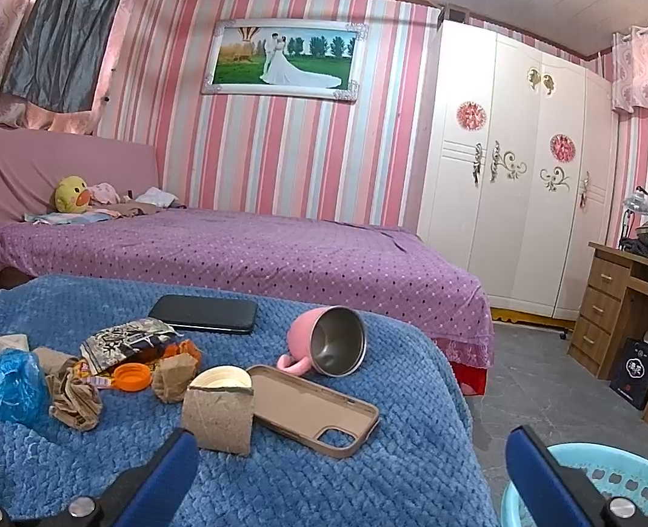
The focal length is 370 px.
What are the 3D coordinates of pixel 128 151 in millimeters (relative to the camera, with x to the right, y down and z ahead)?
(-1538, -924, 2577)

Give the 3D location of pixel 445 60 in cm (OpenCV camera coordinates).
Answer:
(79.8, -144.6, 223.4)

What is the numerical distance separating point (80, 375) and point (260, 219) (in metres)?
2.086

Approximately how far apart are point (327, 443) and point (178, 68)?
3508 mm

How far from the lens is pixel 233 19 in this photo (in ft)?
9.115

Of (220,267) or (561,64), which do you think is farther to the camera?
(561,64)

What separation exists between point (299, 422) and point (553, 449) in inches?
9.66

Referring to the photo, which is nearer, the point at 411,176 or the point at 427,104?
the point at 427,104

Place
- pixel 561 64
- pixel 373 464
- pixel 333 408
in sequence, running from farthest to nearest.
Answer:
1. pixel 561 64
2. pixel 333 408
3. pixel 373 464

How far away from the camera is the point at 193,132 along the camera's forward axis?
2.995 metres

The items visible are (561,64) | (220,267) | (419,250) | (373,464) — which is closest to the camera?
(373,464)

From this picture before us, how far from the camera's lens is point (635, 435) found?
1.037 metres

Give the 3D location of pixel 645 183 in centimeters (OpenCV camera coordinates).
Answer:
(227.7, -69.6, 191.2)

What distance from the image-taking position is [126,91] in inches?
97.66

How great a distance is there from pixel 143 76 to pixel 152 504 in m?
3.438

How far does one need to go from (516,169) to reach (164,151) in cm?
284.7

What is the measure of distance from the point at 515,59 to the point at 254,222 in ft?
7.164

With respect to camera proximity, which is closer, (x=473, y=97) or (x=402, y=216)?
(x=473, y=97)

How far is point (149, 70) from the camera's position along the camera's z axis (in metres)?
2.702

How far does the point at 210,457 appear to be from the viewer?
0.245m

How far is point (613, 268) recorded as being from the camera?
64.88 inches

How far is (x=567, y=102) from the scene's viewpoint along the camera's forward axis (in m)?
2.199

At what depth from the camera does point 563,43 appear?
2530 mm
